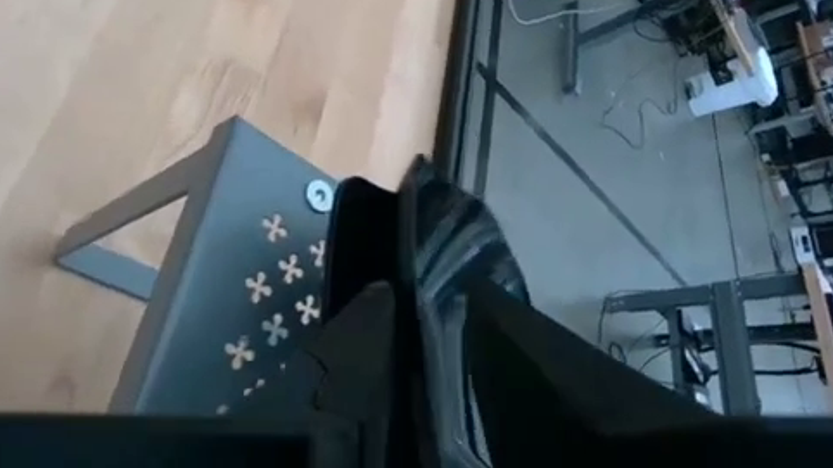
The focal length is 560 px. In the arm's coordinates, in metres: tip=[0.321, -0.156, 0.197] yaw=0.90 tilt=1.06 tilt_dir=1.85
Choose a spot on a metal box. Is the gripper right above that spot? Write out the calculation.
Metal box: at (222, 325)
Going straight down, the gripper lands at: (425, 301)
Error right in the picture: about -0.016 m
Error up in the picture: about 0.000 m
Picture right, in the arm's axes = (cos(yaw), sin(yaw)) = (cos(0.90), sin(0.90)) = (0.622, 0.783)
Picture up, in the arm's axes = (-sin(yaw), cos(yaw)) = (-0.783, 0.622)
Move = error right * picture right + error up * picture up = -0.016 * (0.622, 0.783) + 0.000 * (-0.783, 0.622) = (-0.010, -0.013) m
Target = tip + move = (0.321, -0.156) + (-0.010, -0.013) = (0.311, -0.169) m
Distance to move = sqrt((-0.010)^2 + (-0.013)^2) = 0.016 m
Lined up (within 0.02 m)? 0.016 < 0.02, so yes
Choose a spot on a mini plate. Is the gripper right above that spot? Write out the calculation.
Mini plate: at (446, 261)
Going straight down, the gripper lands at: (425, 301)
Error right in the picture: about 0.002 m
Error up in the picture: about 0.008 m
Picture right, in the arm's axes = (cos(yaw), sin(yaw)) = (cos(0.90), sin(0.90)) = (0.622, 0.783)
Picture up, in the arm's axes = (-sin(yaw), cos(yaw)) = (-0.783, 0.622)
Move = error right * picture right + error up * picture up = 0.002 * (0.622, 0.783) + 0.008 * (-0.783, 0.622) = (-0.005, 0.007) m
Target = tip + move = (0.321, -0.156) + (-0.005, 0.007) = (0.316, -0.149) m
Distance to move = sqrt((-0.005)^2 + 0.007^2) = 0.009 m
Lined up (within 0.02 m)? 0.009 < 0.02, so yes
